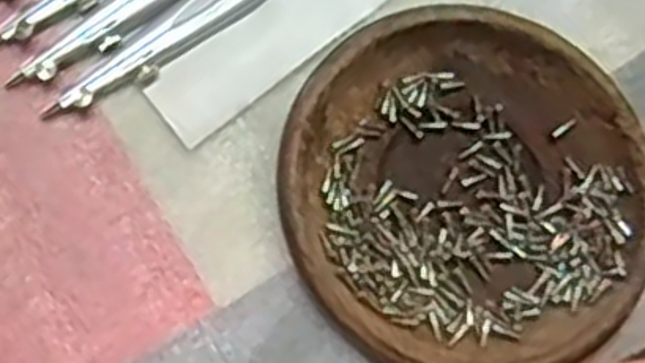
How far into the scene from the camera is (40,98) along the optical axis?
0.315 metres

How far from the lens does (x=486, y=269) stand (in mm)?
320

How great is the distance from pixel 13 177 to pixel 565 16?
0.626ft

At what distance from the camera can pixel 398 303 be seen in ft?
1.021

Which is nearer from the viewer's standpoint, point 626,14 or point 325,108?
point 325,108

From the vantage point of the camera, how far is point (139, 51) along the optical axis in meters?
0.320

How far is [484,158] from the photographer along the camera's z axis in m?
0.324

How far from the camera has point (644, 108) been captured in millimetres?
339

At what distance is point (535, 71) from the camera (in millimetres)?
324

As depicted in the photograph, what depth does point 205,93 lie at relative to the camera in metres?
0.320

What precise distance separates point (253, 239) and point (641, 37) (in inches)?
5.70

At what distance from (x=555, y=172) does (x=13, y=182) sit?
0.174 metres

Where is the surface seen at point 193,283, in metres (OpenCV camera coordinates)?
(-0.041, 0.032, 0.312)

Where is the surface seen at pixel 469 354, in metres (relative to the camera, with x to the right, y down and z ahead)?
(0.043, 0.051, 0.311)

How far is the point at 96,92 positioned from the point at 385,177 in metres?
0.098

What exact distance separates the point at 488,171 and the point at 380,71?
4.6 centimetres

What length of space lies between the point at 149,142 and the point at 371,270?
8.2cm

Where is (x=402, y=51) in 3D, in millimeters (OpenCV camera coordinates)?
(25, -42, 317)

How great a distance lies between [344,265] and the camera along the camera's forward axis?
0.308m
